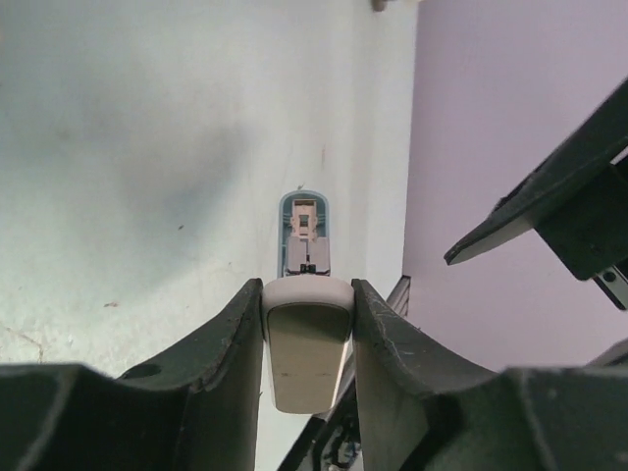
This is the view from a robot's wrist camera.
Checking: how far is the spot at [415, 38] from my camera right now?
Answer:
590 mm
How far from the camera would you say the spot at [315, 140] is?
Answer:
355 mm
What's the range from the camera to the spot at [384, 200]?
Answer:
571 mm
Is it the spot at [131, 218] or the spot at [448, 235] that's farther from the camera?
Answer:
the spot at [448, 235]
Depth check: is the spot at [256, 39] in front of the spot at [470, 97] from the camera's point of view? Write 1 for yes and 0 for no.
Answer:
1
